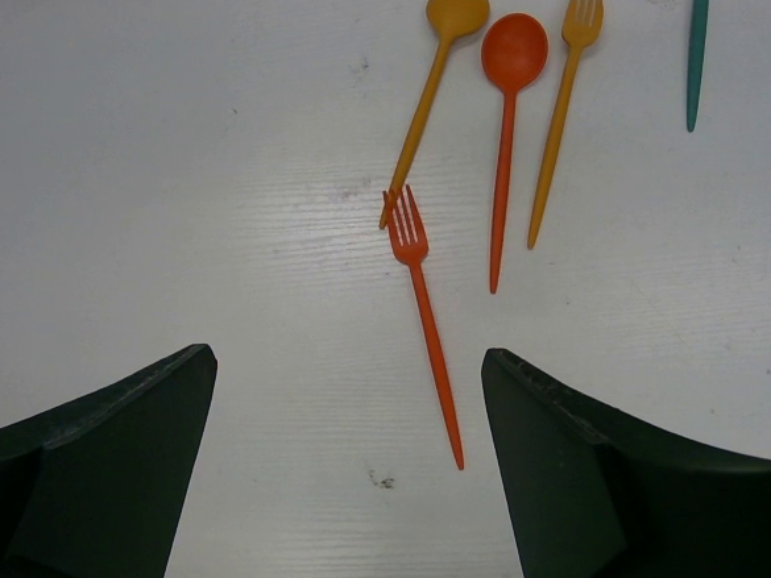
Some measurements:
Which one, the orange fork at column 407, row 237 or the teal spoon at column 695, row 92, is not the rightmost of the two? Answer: the orange fork
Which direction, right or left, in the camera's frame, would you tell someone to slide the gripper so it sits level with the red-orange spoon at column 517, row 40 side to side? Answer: right
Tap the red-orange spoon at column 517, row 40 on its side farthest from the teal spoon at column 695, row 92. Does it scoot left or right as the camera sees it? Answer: right
